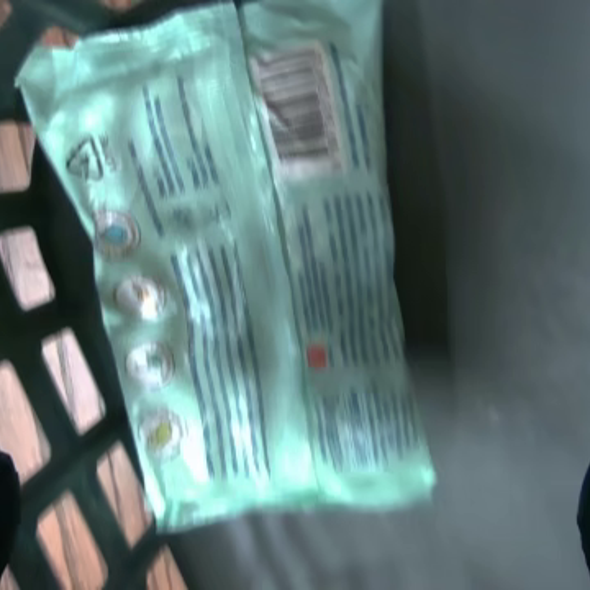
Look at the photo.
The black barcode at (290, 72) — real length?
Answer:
2.6 centimeters.
